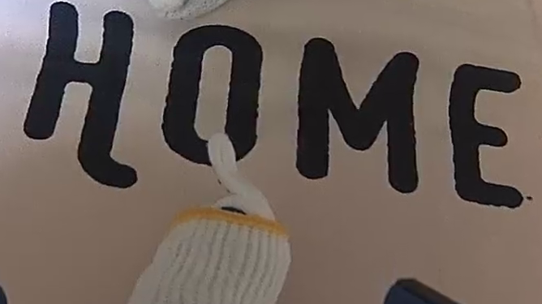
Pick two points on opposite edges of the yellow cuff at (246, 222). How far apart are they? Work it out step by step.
True size ≈ 4.2 cm
Edge pixels: (178, 214), (284, 227)
Size in the image = sqrt((284 - 178)^2 + (227 - 214)^2) = 107 px
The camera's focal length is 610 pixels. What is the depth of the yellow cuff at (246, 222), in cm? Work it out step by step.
Depth = focal length * true size / size in the image = 610 * 4.2 / 107 = 23.9 cm
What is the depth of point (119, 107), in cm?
29.9
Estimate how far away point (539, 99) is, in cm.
31.0
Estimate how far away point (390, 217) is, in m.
0.281
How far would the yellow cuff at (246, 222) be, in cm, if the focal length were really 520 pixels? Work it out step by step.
Depth = focal length * true size / size in the image = 520 * 4.2 / 107 = 20.4 cm
